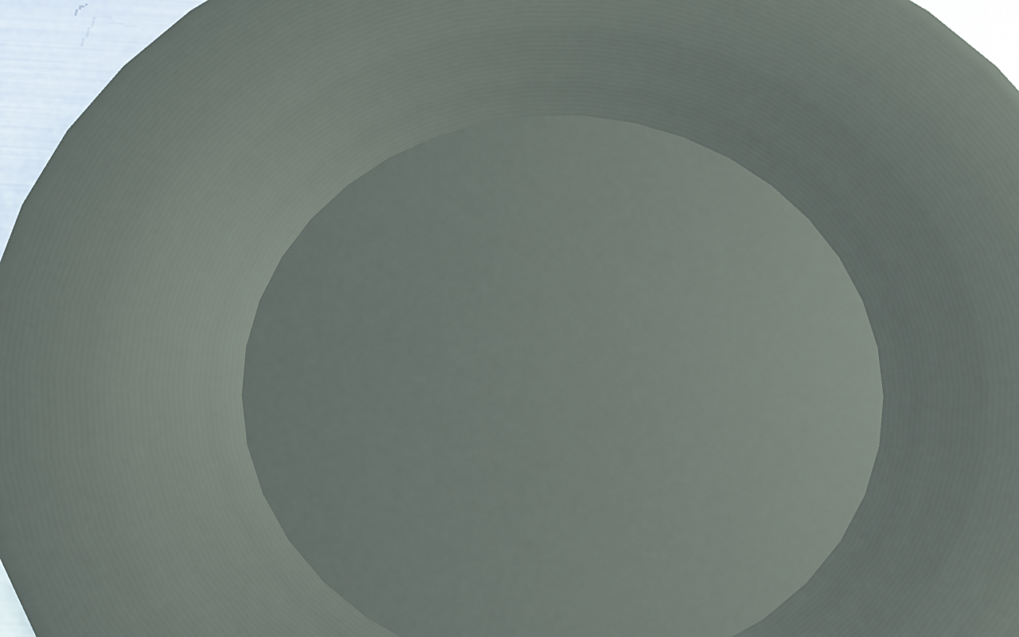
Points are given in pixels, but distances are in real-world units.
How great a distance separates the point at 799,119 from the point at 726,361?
2.09 inches

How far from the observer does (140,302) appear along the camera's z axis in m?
0.32

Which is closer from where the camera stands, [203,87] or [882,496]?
[882,496]

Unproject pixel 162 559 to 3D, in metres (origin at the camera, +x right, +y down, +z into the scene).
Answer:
(-0.057, 0.040, 0.296)

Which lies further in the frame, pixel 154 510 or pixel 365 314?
pixel 365 314

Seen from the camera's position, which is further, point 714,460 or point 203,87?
point 203,87

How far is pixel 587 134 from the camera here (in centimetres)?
35.0

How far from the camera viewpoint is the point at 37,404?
0.30 metres

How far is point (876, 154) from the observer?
33.9 cm

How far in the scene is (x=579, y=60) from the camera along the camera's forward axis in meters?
0.35

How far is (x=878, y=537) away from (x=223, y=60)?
0.15 meters

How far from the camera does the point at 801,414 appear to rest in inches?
12.53

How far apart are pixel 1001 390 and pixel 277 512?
127 mm

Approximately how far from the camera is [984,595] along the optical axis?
0.29 meters

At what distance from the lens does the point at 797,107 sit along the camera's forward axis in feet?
1.13

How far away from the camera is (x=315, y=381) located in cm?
32.2

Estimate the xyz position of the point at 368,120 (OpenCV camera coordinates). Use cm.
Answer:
(-2.7, -3.8, 34.8)

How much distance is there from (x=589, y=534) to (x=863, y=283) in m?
0.07

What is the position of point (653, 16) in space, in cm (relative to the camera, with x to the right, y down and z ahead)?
(2.8, -5.9, 35.4)

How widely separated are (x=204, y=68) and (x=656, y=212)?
90 millimetres

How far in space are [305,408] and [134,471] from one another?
0.03 metres
